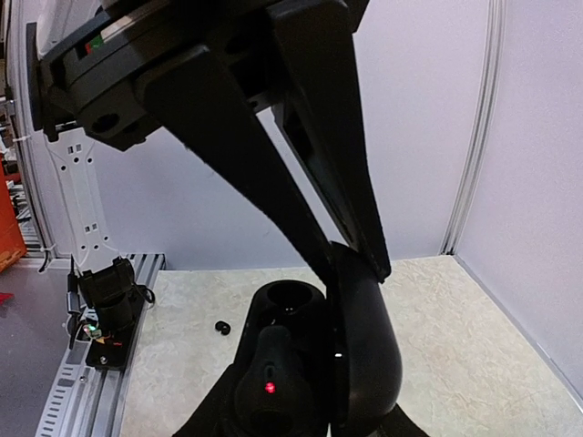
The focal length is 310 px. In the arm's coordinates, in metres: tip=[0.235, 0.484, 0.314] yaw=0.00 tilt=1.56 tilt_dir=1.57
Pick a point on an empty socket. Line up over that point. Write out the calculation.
Empty socket: pixel (287, 300)
Going straight down, the gripper lands at: (296, 377)
Gap right in the image ≈ -0.003 m
Gap up in the image ≈ 0.018 m
Image right, in the arm's axes = (cos(yaw), sin(yaw)) = (cos(0.00), sin(0.00)) = (1.000, 0.000)
Image up, in the arm's axes = (-sin(yaw), cos(yaw)) = (0.000, 1.000)
Move = gap right × image right + gap up × image up = -0.003 × (1.000, 0.000) + 0.018 × (0.000, 1.000) = (-0.003, 0.018) m
New position = tip + move = (0.235, 0.484) + (-0.003, 0.018) = (0.232, 0.502) m
Length of the move = √((-0.003)² + 0.018²) = 0.018 m
Lined up before the move (within 0.02 m)? 0.018 < 0.02, so yes
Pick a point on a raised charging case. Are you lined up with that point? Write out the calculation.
Raised charging case: pixel (301, 364)
Going straight down, the gripper lands at: (296, 377)
Gap right in the image ≈ 0.000 m
Gap up in the image ≈ -0.012 m (measured in the arm's xy plane; from this camera angle, the point appears above the landing spot)
Image right, in the arm's axes = (cos(yaw), sin(yaw)) = (cos(0.00), sin(0.00)) = (1.000, 0.000)
Image up, in the arm's axes = (-sin(yaw), cos(yaw)) = (0.000, 1.000)
Move = gap right × image right + gap up × image up = 0.000 × (1.000, 0.000) + (-0.012) × (0.000, 1.000) = (0.000, -0.012) m
New position = tip + move = (0.235, 0.484) + (0.000, -0.012) = (0.235, 0.472) m
Length of the move = √(0.000² + (-0.012)²) = 0.012 m
Lined up (within 0.02 m)? 0.012 < 0.02, so yes
